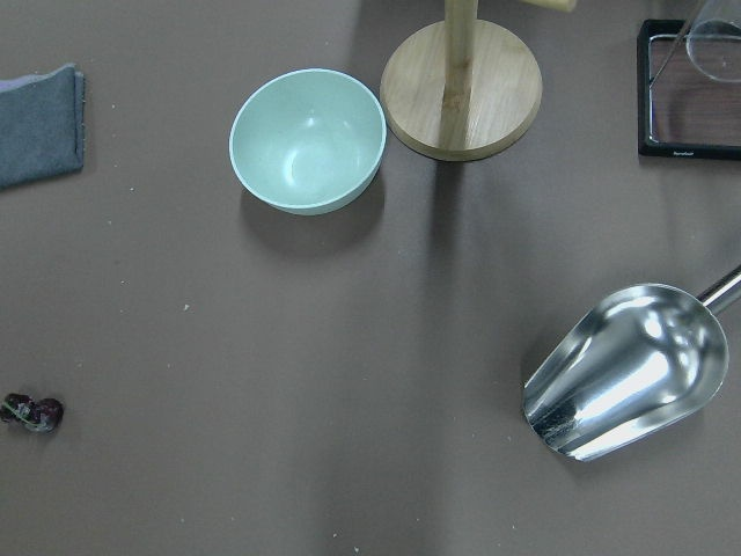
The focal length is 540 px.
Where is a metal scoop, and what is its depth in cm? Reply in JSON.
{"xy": [644, 359], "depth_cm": 40.0}
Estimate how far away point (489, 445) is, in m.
0.416
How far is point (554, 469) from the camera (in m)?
0.406
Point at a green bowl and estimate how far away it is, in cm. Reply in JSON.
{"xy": [307, 139], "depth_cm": 50.2}
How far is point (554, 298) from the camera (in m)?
0.444
